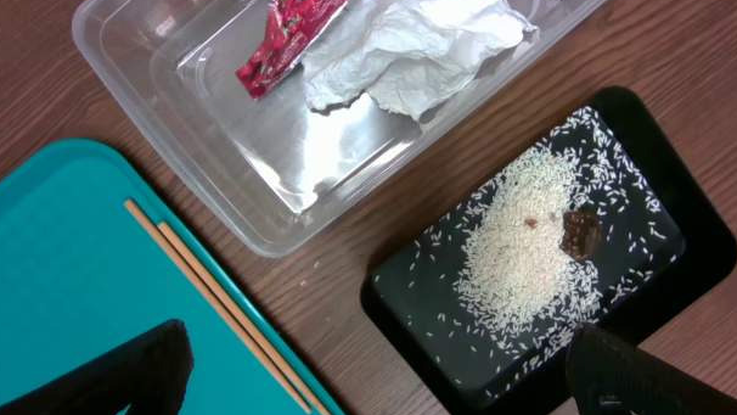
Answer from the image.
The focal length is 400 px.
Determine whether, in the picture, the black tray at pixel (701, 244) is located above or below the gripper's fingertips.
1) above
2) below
1
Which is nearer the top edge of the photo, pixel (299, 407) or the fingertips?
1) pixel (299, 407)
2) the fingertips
2
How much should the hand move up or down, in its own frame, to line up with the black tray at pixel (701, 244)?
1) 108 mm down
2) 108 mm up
1
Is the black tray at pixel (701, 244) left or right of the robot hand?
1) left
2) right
2
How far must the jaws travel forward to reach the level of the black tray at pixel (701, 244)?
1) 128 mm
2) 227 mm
2
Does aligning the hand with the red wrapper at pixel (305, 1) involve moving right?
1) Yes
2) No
2
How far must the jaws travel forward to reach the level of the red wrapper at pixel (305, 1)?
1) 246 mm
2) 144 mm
1
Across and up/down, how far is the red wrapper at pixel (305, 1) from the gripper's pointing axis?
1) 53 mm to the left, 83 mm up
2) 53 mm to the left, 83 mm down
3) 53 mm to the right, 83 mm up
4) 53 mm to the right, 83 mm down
1
